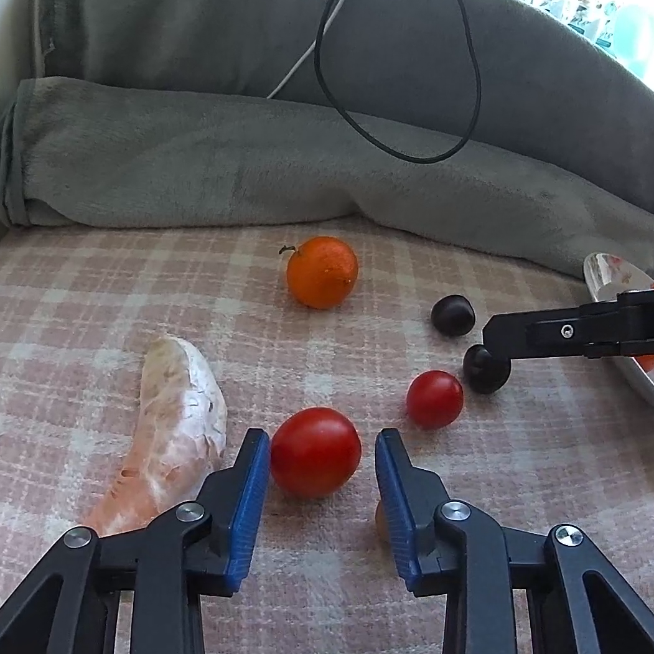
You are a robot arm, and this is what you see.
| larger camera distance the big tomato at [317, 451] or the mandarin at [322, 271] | mandarin |
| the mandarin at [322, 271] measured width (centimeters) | 3.7 |
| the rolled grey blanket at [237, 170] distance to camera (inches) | 8.3 |
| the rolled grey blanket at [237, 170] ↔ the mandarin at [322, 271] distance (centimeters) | 9.4 |
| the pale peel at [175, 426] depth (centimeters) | 11.6 |
